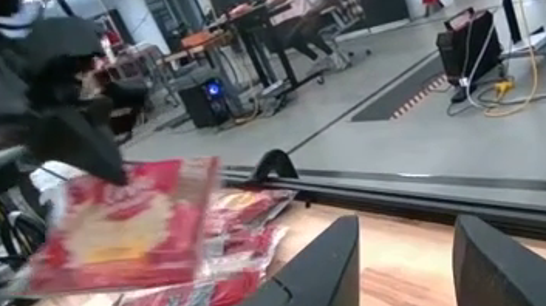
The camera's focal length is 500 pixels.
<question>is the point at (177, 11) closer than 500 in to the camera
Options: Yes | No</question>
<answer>Yes</answer>
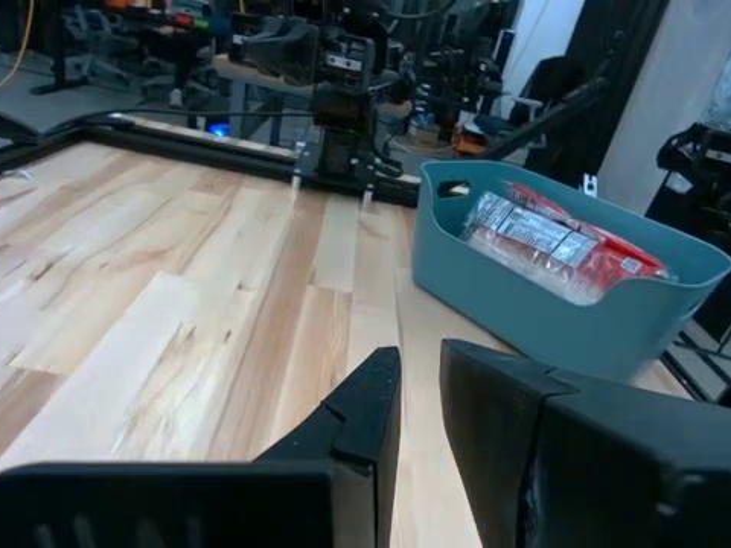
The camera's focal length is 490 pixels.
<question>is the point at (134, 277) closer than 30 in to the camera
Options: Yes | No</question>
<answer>Yes</answer>
